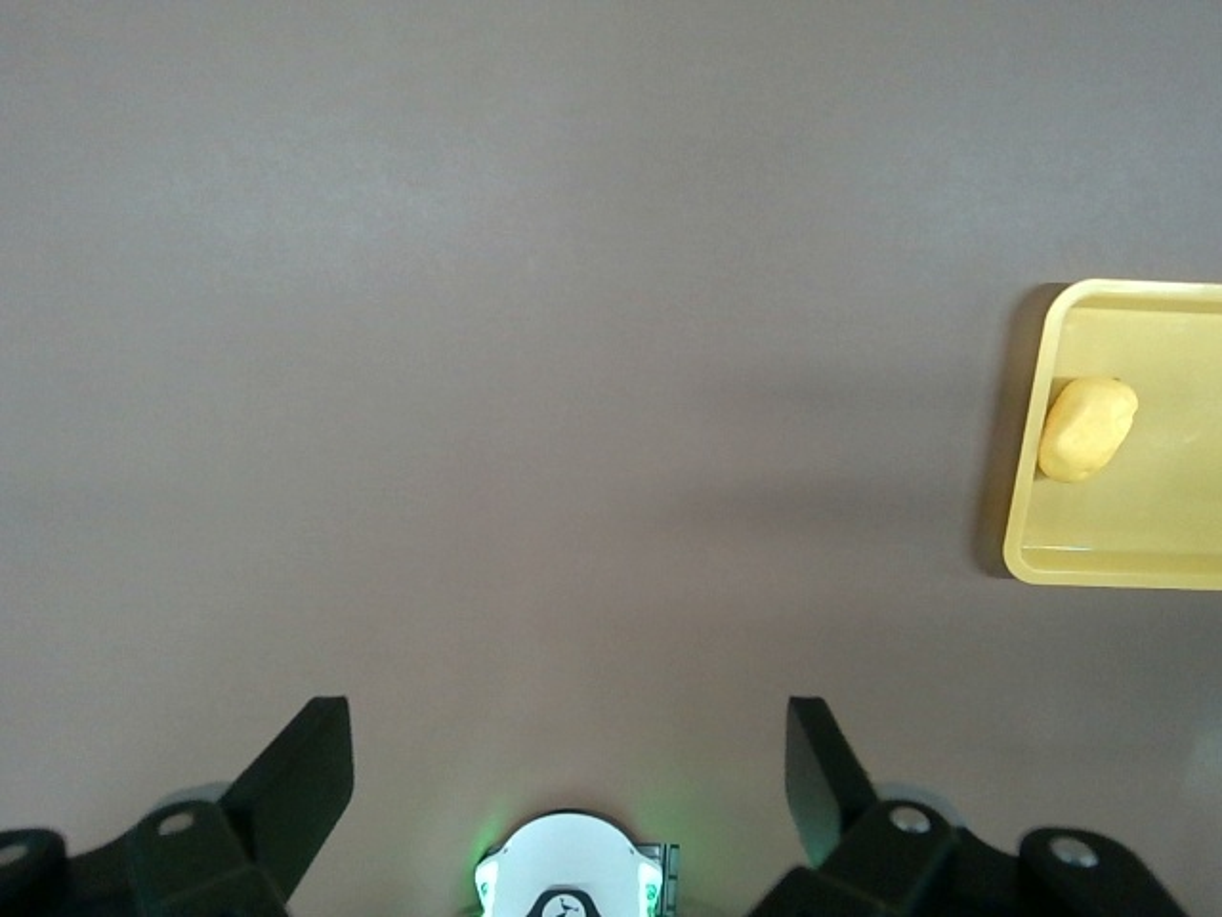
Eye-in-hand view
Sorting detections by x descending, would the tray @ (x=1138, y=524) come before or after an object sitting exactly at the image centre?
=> before
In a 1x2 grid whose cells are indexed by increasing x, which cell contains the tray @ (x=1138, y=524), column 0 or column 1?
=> column 1
